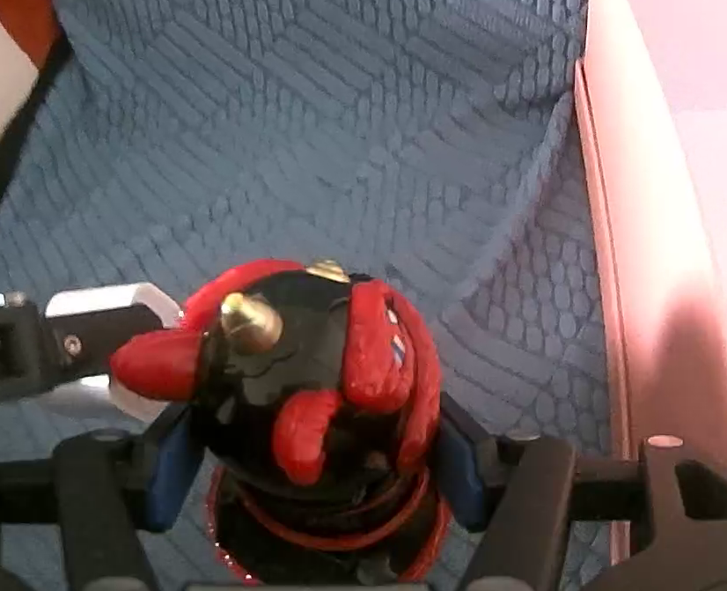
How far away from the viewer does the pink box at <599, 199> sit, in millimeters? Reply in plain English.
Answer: Along the camera's viewing axis, the pink box at <599, 199> is 295 millimeters out.
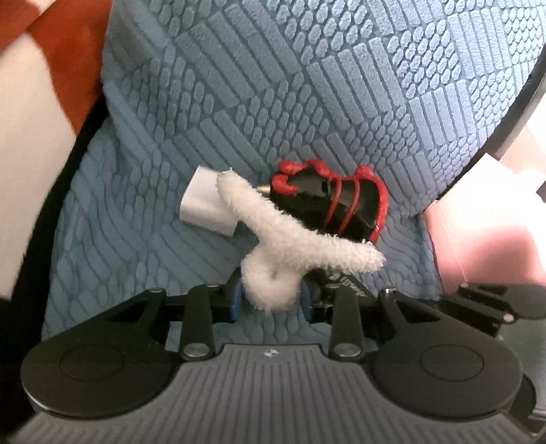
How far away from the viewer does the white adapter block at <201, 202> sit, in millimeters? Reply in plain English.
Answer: Along the camera's viewing axis, the white adapter block at <201, 202> is 172 millimeters out.
